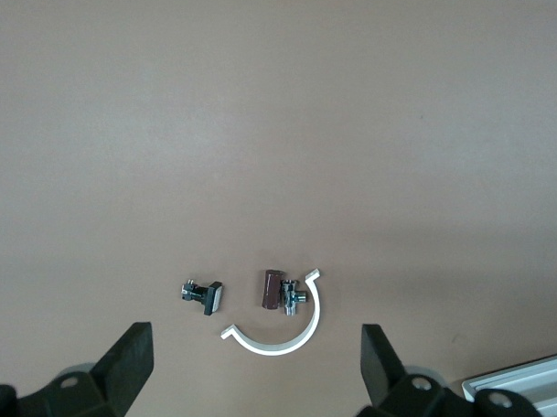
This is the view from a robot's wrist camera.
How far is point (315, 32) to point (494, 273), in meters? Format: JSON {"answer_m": 0.503}
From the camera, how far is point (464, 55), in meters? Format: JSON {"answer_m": 0.568}
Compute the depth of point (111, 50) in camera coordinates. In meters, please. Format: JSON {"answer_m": 0.578}
